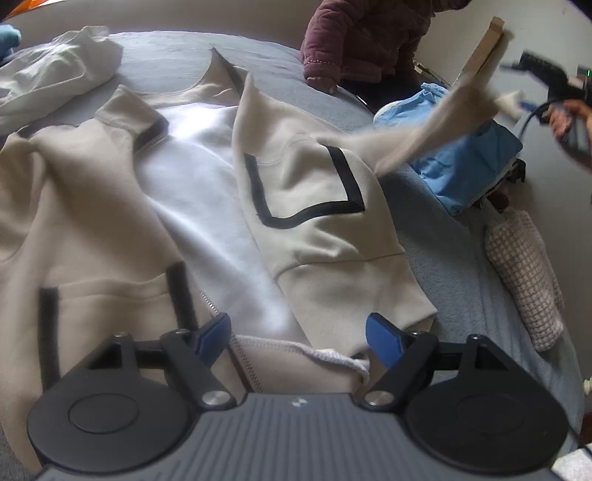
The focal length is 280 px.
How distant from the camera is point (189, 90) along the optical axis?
0.392 metres

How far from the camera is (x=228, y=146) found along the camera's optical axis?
0.333 metres

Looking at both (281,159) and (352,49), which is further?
(352,49)

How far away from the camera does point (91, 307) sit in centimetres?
13.6

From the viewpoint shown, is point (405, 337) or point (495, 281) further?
point (495, 281)

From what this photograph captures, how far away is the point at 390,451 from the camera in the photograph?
4.2 centimetres

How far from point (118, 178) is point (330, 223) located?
20.5 centimetres

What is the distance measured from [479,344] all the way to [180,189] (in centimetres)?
27.6

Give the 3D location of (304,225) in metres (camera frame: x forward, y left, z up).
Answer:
(0.276, -0.004, 0.027)

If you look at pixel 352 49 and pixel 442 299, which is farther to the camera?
pixel 352 49

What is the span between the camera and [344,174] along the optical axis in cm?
31.4

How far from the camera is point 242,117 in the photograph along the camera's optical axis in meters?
0.336

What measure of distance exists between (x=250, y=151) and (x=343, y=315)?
22.2 centimetres

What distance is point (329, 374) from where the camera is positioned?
19.3cm

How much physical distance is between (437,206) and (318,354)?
420mm

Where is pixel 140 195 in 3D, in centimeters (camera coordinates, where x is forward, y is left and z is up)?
(18.4, 12.3, 4.4)

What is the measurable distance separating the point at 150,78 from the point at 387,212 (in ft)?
1.555

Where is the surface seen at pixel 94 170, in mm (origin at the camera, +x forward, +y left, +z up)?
(175, 171, 68)

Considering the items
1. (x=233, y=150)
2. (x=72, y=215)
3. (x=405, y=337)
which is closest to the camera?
(x=405, y=337)

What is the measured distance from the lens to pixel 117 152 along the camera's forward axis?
0.201 meters

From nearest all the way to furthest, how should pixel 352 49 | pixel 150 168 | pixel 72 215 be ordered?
pixel 72 215 → pixel 150 168 → pixel 352 49

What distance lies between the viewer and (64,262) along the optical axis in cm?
15.4

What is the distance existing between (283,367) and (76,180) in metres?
0.229
